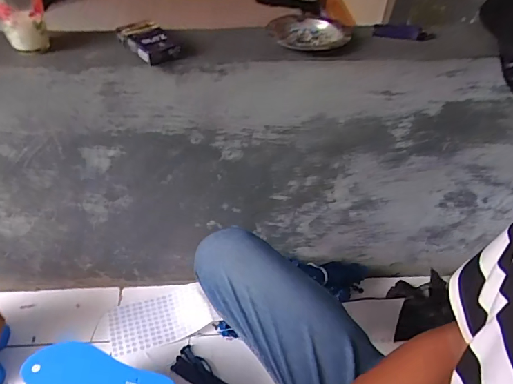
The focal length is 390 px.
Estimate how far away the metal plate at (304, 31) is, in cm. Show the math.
Endpoints: (269, 33), (351, 33)
Actual size ~ 12.0 cm
Size in the image = 351 - 269 = 82 px
Depth = focal length * actual size / size in the image = 390 * 12.0 / 82 = 57.1 cm
